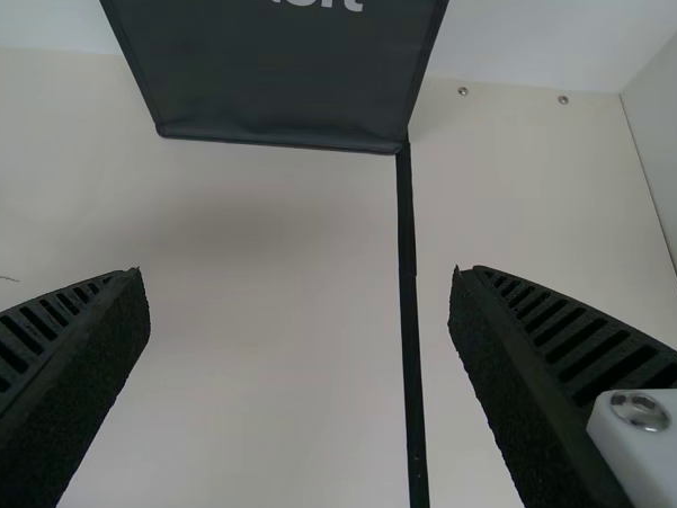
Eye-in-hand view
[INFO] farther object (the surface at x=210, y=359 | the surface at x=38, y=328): the surface at x=210, y=359
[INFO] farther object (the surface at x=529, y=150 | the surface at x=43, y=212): the surface at x=529, y=150
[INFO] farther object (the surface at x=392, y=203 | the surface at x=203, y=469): the surface at x=392, y=203
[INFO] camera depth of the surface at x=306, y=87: 452 mm
